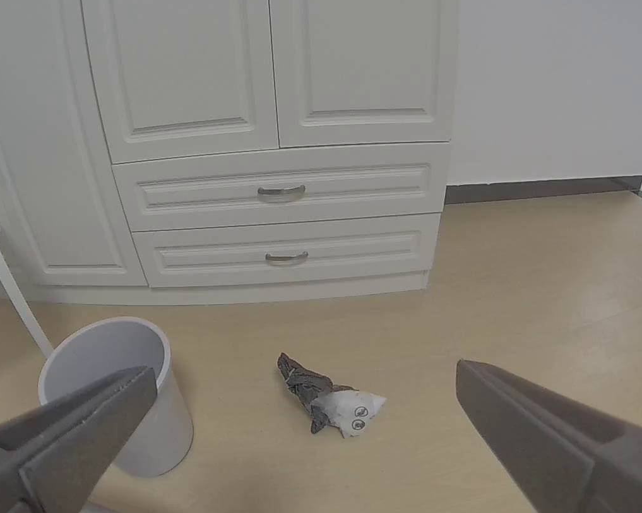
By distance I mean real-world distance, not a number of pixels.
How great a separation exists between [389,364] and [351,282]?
0.255 meters

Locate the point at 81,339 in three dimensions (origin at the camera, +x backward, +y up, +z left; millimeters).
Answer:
(-501, -166, 430)

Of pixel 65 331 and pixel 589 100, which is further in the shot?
pixel 589 100

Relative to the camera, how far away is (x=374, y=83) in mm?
616

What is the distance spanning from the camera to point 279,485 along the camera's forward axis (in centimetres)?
52.9

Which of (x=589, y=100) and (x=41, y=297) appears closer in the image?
(x=41, y=297)

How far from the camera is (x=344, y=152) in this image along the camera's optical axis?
0.693m

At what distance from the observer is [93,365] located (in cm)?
52.9

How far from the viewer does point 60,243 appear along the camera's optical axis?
75.3 centimetres

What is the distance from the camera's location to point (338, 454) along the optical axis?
58.2cm

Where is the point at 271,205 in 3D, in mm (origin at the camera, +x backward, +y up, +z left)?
(-751, 119, 116)

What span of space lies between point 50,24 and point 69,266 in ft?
2.154

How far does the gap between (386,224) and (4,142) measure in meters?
1.017

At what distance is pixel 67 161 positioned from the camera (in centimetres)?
62.7

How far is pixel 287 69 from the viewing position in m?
0.583

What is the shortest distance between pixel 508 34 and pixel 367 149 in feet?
3.166

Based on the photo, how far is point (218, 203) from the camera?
0.736 m

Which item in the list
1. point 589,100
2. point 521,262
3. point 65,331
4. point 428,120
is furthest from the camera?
point 589,100

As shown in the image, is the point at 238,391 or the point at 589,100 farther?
the point at 589,100

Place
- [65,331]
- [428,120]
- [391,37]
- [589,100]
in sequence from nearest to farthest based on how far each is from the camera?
1. [391,37]
2. [428,120]
3. [65,331]
4. [589,100]

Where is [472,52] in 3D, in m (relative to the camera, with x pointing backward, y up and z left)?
(-1.057, 0.774, -0.611)

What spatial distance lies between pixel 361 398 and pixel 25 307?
0.699m

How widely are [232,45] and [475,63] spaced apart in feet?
3.349
